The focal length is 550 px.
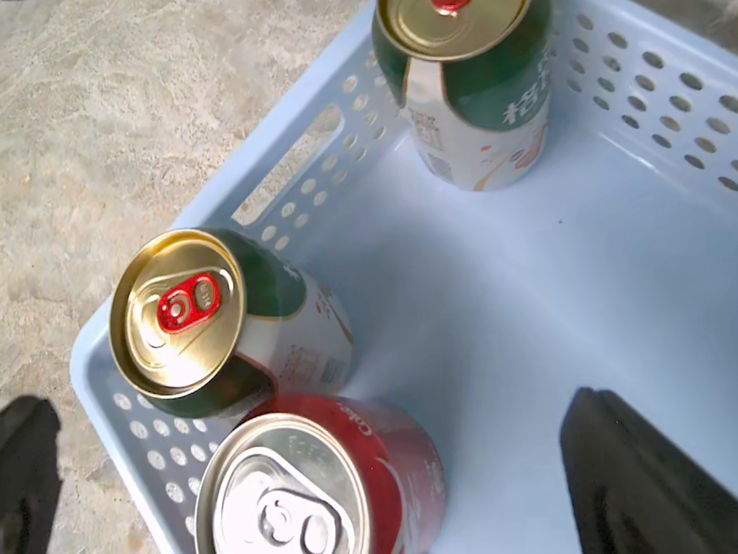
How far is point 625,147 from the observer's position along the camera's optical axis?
0.887 ft

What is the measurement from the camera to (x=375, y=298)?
0.291 meters

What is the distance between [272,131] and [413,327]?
11.3 cm

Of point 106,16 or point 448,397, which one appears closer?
point 448,397

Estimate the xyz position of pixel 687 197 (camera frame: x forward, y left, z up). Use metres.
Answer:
(0.262, -0.139, 0.035)

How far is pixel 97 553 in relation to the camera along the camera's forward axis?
0.298m

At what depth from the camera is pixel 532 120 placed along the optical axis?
232mm

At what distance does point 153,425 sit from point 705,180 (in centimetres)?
25.3

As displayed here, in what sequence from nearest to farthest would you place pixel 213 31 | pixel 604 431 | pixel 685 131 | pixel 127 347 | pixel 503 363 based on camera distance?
1. pixel 604 431
2. pixel 127 347
3. pixel 685 131
4. pixel 503 363
5. pixel 213 31

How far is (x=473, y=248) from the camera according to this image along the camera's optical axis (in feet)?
0.930

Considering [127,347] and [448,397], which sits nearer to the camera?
[127,347]

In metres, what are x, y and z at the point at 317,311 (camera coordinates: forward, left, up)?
(0.229, 0.022, -0.012)

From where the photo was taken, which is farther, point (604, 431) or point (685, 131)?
point (685, 131)

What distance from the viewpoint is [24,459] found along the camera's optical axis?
0.279 ft

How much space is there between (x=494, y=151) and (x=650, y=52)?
6.6 centimetres

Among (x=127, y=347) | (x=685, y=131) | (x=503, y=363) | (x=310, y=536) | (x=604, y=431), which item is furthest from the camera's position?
(x=503, y=363)

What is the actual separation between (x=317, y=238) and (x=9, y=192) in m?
0.264

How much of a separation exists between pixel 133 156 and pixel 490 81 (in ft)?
0.875

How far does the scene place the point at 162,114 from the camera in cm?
36.6

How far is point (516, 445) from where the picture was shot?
0.853ft

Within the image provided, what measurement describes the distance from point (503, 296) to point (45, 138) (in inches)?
13.94

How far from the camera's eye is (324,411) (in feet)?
0.575

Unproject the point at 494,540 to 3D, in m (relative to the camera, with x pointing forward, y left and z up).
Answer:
(0.254, -0.049, -0.099)
